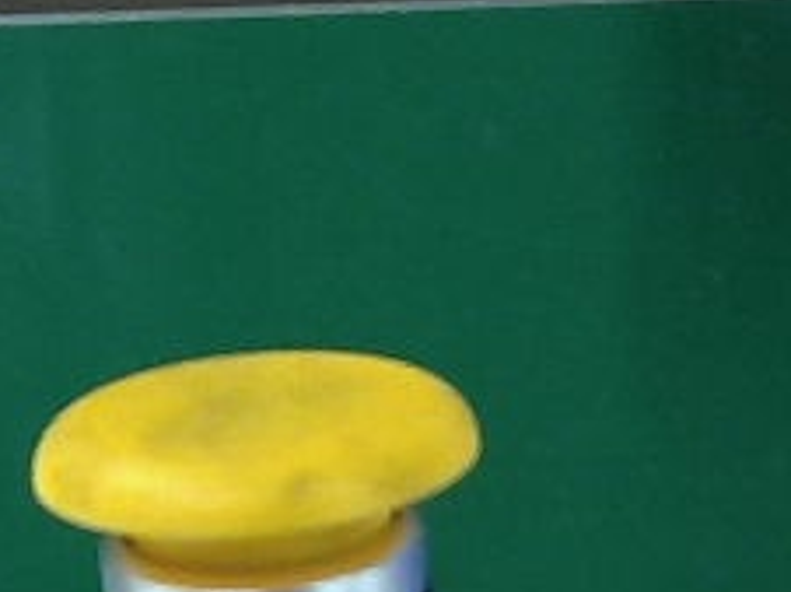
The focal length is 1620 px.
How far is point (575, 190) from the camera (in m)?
0.292
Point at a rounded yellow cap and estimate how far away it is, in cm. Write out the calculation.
Pixel: (239, 467)
Edges: (33, 467), (467, 467)
Span in the image = 467 - 33 = 434 px
Physical span ≈ 4.1 cm
Depth = focal length · physical span / span in the image = 1620 · 4.1 / 434 = 15.3 cm
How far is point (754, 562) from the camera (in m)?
0.305
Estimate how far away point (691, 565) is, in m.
0.305
